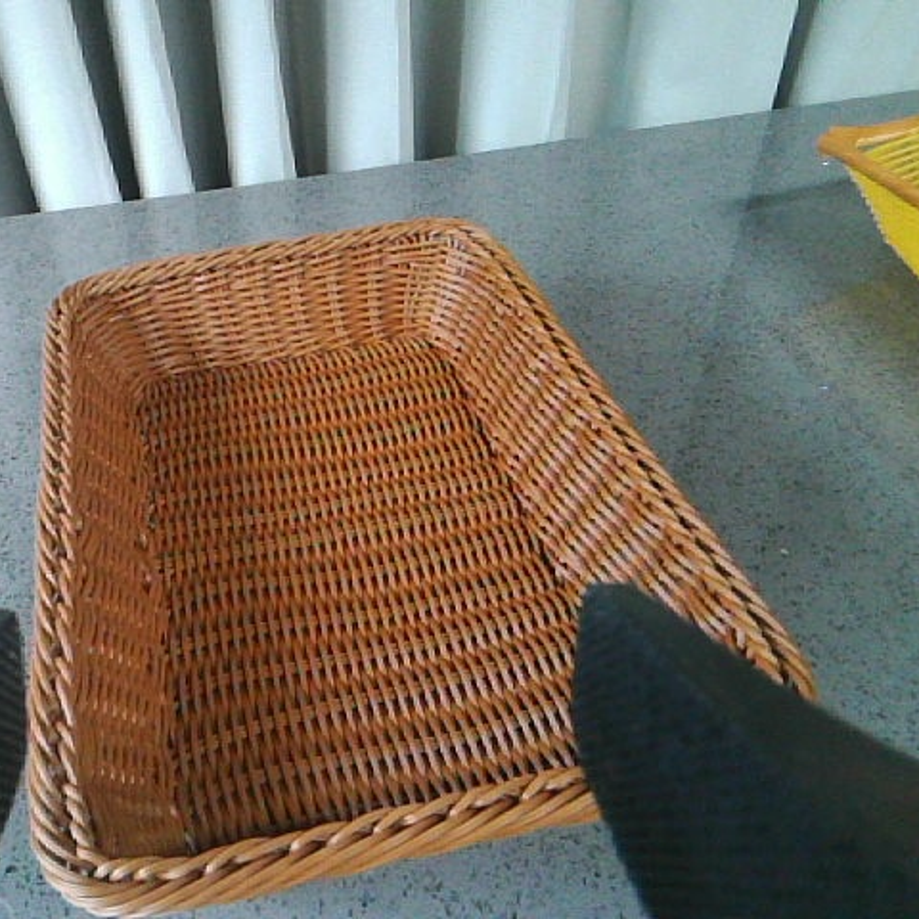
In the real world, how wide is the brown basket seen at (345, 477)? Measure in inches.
9.5
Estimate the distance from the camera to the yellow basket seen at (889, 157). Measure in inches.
23.1
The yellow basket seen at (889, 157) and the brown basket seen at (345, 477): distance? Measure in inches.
16.2
